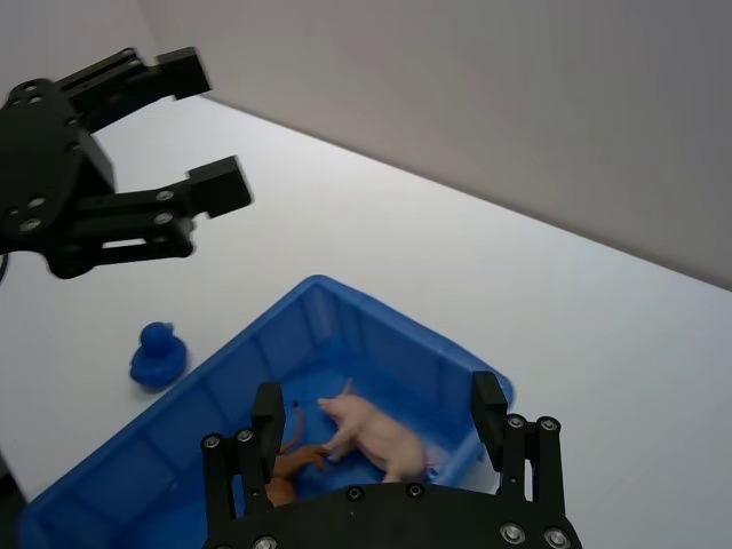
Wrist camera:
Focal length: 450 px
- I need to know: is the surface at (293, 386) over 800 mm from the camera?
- Nope
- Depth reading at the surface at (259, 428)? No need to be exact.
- 156 mm
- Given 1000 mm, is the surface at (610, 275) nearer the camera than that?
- Yep
